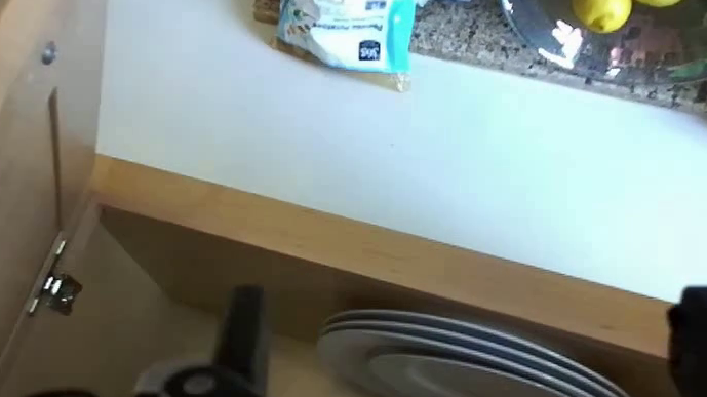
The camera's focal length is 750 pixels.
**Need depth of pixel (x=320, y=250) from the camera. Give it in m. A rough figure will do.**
Measured from the camera, pixel (x=320, y=250) is 0.55 meters away.

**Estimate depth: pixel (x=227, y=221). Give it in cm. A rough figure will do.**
Measured from the camera, pixel (x=227, y=221) is 57 centimeters away.

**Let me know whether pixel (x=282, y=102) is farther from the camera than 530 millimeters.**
Yes

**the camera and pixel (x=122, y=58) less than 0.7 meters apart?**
No

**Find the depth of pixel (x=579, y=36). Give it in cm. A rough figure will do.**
Seen from the camera, pixel (x=579, y=36) lies at a depth of 88 centimeters.

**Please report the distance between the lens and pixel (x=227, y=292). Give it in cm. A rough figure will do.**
The camera sees pixel (x=227, y=292) at a depth of 72 centimeters.

